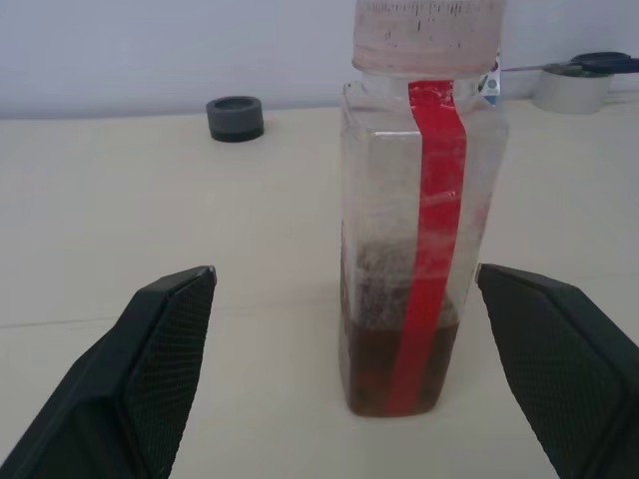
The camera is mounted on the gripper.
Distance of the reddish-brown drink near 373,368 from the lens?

It's roughly 15.4 cm from the lens.

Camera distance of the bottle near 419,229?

The camera is 12.0 cm from the bottle near 419,229.

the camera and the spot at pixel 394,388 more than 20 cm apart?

No.

